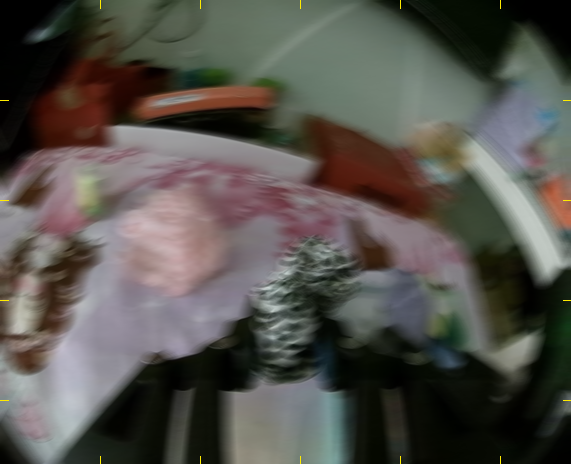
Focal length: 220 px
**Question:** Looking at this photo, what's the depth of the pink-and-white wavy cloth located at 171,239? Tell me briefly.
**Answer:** Somewhere near 20.5 cm.

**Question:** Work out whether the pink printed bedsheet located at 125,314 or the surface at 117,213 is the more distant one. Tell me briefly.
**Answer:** The surface at 117,213 is farther.

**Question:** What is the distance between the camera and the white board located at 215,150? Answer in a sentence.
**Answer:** The camera is 34.1 cm from the white board located at 215,150.

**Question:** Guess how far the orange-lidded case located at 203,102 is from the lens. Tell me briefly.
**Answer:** Estimated at 27.6 cm.

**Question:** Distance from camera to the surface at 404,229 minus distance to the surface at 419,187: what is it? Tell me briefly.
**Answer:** -10.8 cm.

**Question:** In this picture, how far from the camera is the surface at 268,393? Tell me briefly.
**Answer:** Depth: 17.4 cm.

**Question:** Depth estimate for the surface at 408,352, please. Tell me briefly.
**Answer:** Maybe 11.4 cm.

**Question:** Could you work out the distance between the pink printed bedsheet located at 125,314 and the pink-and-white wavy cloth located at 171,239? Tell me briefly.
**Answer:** 9.2 cm or so.

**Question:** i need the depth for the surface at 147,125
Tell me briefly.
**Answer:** It's about 29.3 cm away.

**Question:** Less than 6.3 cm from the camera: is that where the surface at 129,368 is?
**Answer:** No

